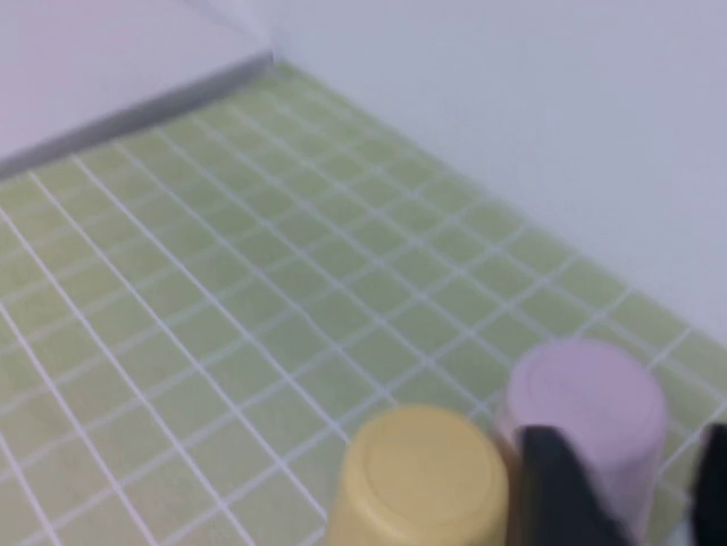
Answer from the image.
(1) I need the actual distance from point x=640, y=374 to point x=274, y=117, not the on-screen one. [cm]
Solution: 53.9 cm
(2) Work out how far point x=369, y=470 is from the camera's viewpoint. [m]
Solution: 0.239 m
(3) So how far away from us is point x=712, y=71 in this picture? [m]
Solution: 0.406 m
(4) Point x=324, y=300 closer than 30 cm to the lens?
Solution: no
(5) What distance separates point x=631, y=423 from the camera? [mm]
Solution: 250 mm
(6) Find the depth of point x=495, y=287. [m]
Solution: 0.534 m
